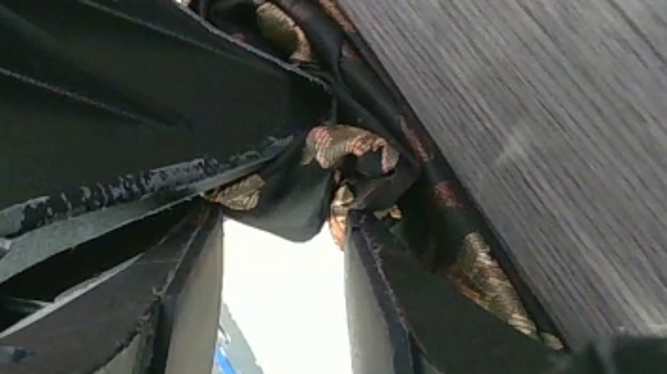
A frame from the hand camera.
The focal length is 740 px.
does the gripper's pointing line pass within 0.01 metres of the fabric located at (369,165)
nope
